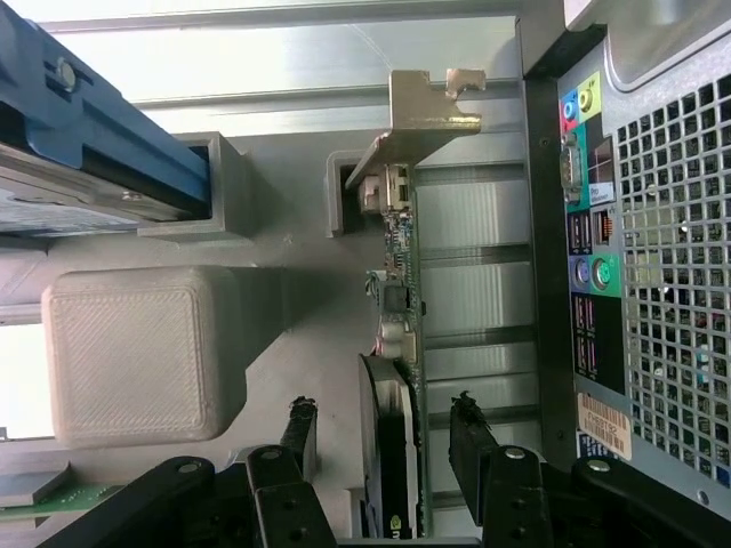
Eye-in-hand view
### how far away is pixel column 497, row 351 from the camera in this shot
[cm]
22.0 centimetres.

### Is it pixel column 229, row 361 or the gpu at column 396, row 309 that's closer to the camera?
Pixel column 229, row 361.

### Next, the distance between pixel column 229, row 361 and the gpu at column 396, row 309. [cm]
7.5 centimetres.

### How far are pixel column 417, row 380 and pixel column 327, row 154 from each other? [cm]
11.9 centimetres.

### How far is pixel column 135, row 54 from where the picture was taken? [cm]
21.1 centimetres.

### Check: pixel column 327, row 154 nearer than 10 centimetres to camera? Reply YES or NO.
NO.

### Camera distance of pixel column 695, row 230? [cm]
12.8 centimetres.

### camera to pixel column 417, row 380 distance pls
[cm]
13.8 centimetres.

